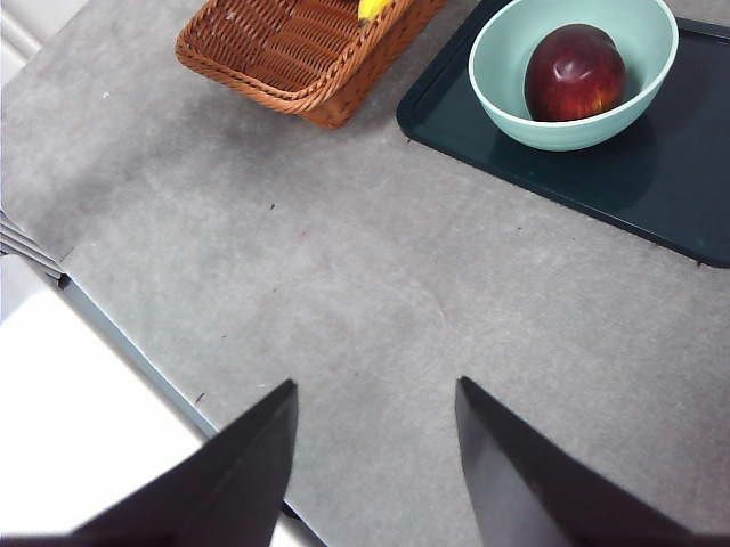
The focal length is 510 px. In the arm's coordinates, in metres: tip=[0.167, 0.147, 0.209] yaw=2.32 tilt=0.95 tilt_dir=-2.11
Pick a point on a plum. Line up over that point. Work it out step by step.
Plum: at (575, 72)
Where the gripper would land: (501, 494)
Gap right in the image ≈ 0.079 m
Gap up in the image ≈ 0.219 m
Image right, in the arm's axes = (cos(yaw), sin(yaw)) = (cos(2.32), sin(2.32)) = (-0.681, 0.732)
Image up, in the arm's axes = (-sin(yaw), cos(yaw)) = (-0.732, -0.681)
Move = gap right × image right + gap up × image up = 0.079 × (-0.681, 0.732) + 0.219 × (-0.732, -0.681) = (-0.214, -0.091) m
New position = tip + move = (0.167, 0.147) + (-0.214, -0.091) = (-0.047, 0.056) m
Distance to move = √((-0.214)² + (-0.091)²) = 0.233 m
Lined up before the move (within 0.02 m)? 0.233 ≥ 0.02, so no
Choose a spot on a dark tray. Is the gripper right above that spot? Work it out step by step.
Dark tray: at (638, 181)
Where the gripper would land: (501, 494)
Gap right in the image ≈ 0.106 m
Gap up in the image ≈ 0.176 m
Image right, in the arm's axes = (cos(yaw), sin(yaw)) = (cos(2.32), sin(2.32)) = (-0.681, 0.732)
Image up, in the arm's axes = (-sin(yaw), cos(yaw)) = (-0.732, -0.681)
Move = gap right × image right + gap up × image up = 0.106 × (-0.681, 0.732) + 0.176 × (-0.732, -0.681) = (-0.201, -0.042) m
New position = tip + move = (0.167, 0.147) + (-0.201, -0.042) = (-0.034, 0.105) m
Distance to move = √((-0.201)² + (-0.042)²) = 0.205 m
Lined up (within 0.02 m)? 0.205 ≥ 0.02, so no
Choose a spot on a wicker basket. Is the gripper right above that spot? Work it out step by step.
Wicker basket: at (303, 52)
Where the gripper would land: (501, 494)
Gap right in the image ≈ -0.130 m
Gap up in the image ≈ 0.378 m
Image right, in the arm's axes = (cos(yaw), sin(yaw)) = (cos(2.32), sin(2.32)) = (-0.681, 0.732)
Image up, in the arm's axes = (-sin(yaw), cos(yaw)) = (-0.732, -0.681)
Move = gap right × image right + gap up × image up = -0.130 × (-0.681, 0.732) + 0.378 × (-0.732, -0.681) = (-0.188, -0.353) m
New position = tip + move = (0.167, 0.147) + (-0.188, -0.353) = (-0.021, -0.206) m
Distance to move = √((-0.188)² + (-0.353)²) = 0.400 m
Lined up (within 0.02 m)? 0.400 ≥ 0.02, so no
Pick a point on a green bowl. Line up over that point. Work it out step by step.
Green bowl: at (501, 70)
Where the gripper would land: (501, 494)
Gap right in the image ≈ 0.038 m
Gap up in the image ≈ 0.265 m
Image right, in the arm's axes = (cos(yaw), sin(yaw)) = (cos(2.32), sin(2.32)) = (-0.681, 0.732)
Image up, in the arm's axes = (-sin(yaw), cos(yaw)) = (-0.732, -0.681)
Move = gap right × image right + gap up × image up = 0.038 × (-0.681, 0.732) + 0.265 × (-0.732, -0.681) = (-0.220, -0.153) m
New position = tip + move = (0.167, 0.147) + (-0.220, -0.153) = (-0.053, -0.006) m
Distance to move = √((-0.220)² + (-0.153)²) = 0.268 m
Lined up before the move (within 0.02 m)? 0.268 ≥ 0.02, so no
